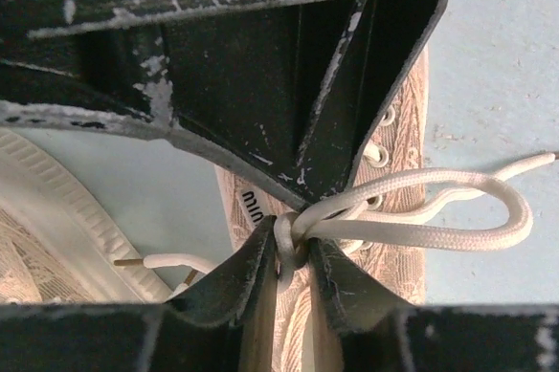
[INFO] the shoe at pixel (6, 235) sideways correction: 11.9 cm left.
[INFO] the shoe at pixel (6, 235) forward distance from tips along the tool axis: 0.9 cm.
